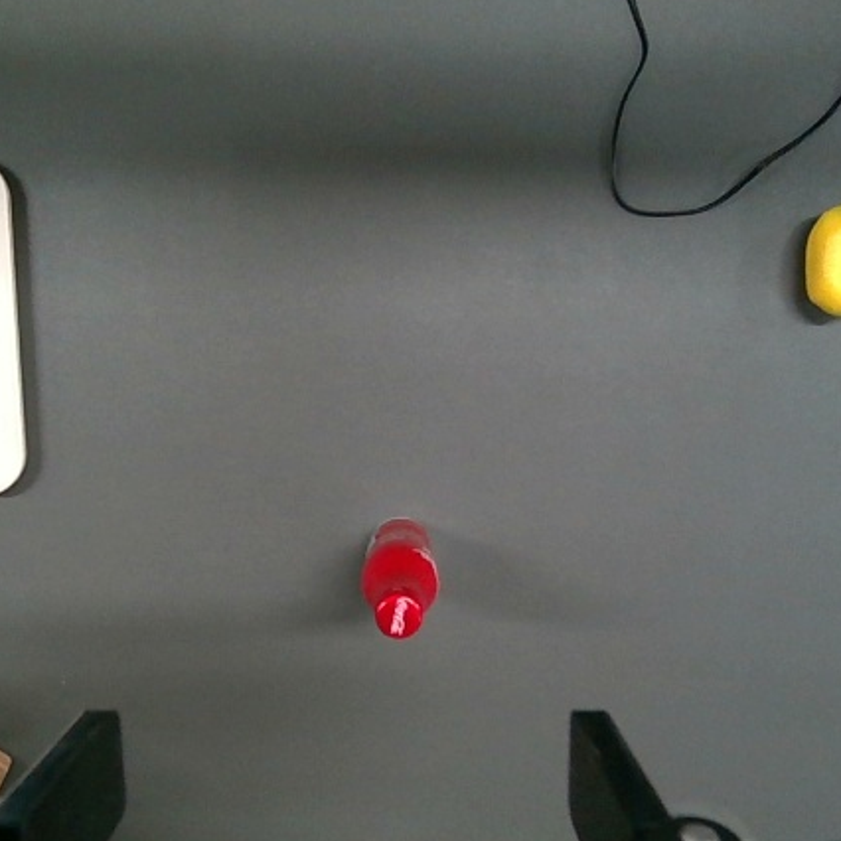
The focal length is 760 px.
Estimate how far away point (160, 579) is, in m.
0.626
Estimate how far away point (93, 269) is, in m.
0.601
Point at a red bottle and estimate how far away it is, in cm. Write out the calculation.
Position in the image: (399, 575)
Opposite edges: (362, 578), (439, 578)
Span in the image = 439 − 362 = 77 px
True span ≈ 5.0 cm
Distance = focal length × true span / span in the image = 760 × 5.0 / 77 = 49.4 cm
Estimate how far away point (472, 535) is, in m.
0.620
